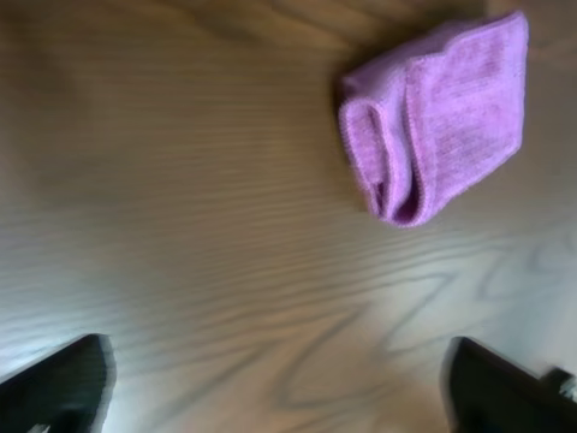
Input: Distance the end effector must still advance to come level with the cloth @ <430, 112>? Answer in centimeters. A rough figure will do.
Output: 18 cm
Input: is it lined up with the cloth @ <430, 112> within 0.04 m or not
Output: nope
